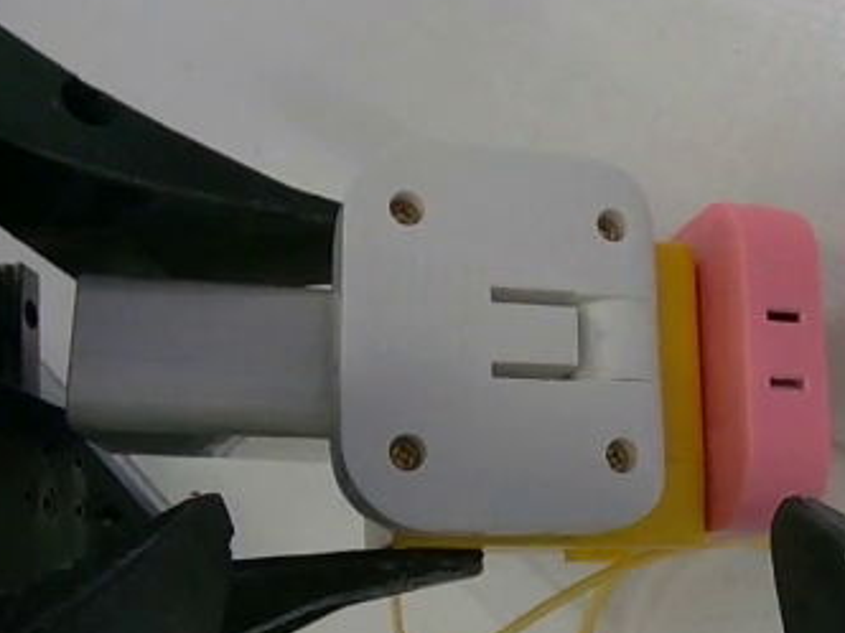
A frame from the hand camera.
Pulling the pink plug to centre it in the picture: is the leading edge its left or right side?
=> Left.
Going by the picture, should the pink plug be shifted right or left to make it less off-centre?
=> Left.
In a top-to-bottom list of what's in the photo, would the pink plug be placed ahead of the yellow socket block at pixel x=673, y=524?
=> Yes.
